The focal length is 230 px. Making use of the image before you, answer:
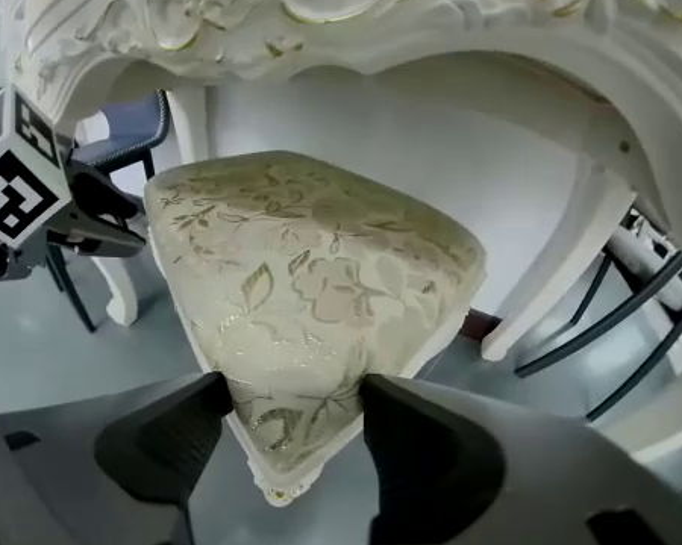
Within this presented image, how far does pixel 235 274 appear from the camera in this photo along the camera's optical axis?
10.3 centimetres

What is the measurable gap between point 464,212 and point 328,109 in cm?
37.0

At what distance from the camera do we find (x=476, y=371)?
0.547m

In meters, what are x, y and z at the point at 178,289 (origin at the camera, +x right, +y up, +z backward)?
(-0.084, -0.010, -0.100)

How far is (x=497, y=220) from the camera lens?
463 mm

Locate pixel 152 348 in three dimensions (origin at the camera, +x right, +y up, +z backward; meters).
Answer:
(-0.449, -0.196, -0.425)

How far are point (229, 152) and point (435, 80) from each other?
0.537 metres

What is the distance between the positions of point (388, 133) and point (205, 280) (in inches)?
18.50

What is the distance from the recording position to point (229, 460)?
1.054 feet

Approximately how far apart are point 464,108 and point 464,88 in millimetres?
36

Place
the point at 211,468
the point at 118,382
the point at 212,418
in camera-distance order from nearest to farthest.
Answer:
1. the point at 212,418
2. the point at 211,468
3. the point at 118,382

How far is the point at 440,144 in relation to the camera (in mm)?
414

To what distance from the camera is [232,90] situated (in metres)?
0.433

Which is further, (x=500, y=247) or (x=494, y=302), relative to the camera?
(x=494, y=302)

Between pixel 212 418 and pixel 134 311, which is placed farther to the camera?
pixel 134 311

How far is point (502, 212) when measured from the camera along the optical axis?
450 millimetres

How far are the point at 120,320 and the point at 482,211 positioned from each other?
36.77 inches

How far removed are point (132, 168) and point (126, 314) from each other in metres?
0.609

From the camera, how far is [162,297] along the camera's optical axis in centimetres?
52.7

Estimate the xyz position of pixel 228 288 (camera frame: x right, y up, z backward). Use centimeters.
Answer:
(-5.3, -0.8, -9.9)

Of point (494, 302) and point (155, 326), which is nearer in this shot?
point (155, 326)

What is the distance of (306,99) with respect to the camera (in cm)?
42.1

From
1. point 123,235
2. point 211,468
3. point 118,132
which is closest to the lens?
point 123,235
